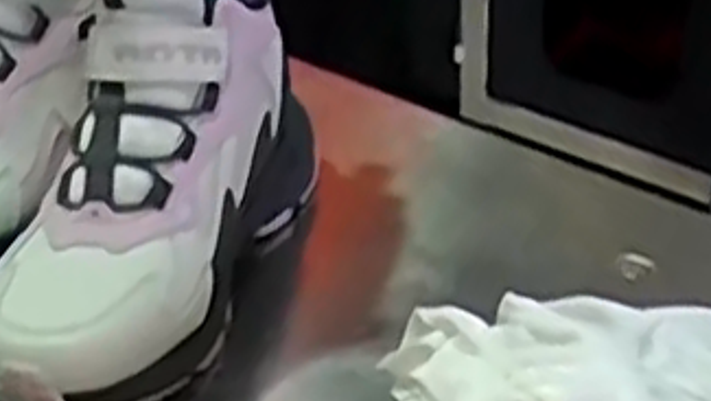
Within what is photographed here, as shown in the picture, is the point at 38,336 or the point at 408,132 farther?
the point at 408,132

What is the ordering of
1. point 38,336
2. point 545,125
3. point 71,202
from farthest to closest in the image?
1. point 545,125
2. point 71,202
3. point 38,336

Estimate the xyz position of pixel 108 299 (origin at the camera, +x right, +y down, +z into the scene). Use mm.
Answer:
(-94, 37, 495)

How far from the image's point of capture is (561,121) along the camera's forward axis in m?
2.04

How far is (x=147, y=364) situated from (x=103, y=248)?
0.05 m

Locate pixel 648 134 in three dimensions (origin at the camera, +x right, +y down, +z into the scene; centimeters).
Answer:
(42.7, -9.5, 191.4)

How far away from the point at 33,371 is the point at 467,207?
0.844ft

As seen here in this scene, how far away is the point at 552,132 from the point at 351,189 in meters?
1.43

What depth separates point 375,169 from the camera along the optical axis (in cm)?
68.4

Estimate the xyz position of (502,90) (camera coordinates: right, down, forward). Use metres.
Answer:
(0.234, -0.174, 2.102)

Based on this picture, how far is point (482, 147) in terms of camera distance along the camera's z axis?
683 millimetres

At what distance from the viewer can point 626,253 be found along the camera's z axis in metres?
0.60

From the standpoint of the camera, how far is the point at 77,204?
53.3 cm

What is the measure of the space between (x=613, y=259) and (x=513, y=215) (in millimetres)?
63

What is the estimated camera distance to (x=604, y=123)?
1.97 meters

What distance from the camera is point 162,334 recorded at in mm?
509

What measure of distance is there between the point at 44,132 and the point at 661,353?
0.994ft

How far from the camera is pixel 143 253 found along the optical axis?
51.7 cm

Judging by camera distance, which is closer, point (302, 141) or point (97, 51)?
point (97, 51)

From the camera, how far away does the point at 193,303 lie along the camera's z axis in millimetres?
524

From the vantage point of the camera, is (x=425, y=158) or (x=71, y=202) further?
(x=425, y=158)

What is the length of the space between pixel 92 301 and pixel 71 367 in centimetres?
2.8

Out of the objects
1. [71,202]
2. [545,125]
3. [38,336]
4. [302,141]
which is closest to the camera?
[38,336]
